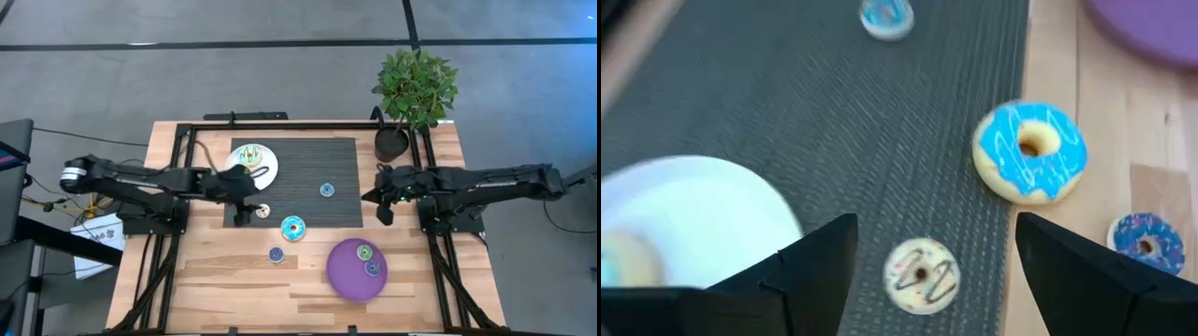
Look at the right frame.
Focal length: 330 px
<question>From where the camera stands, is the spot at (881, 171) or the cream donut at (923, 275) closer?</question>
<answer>the cream donut at (923, 275)</answer>
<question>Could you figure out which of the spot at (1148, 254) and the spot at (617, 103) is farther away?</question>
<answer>the spot at (617, 103)</answer>
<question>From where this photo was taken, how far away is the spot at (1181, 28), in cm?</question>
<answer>29.5 cm</answer>
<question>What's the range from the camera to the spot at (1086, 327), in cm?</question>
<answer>6.9 cm</answer>
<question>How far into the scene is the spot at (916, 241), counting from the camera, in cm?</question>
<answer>21.6 cm</answer>
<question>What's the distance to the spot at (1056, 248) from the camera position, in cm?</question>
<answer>7.9 cm</answer>
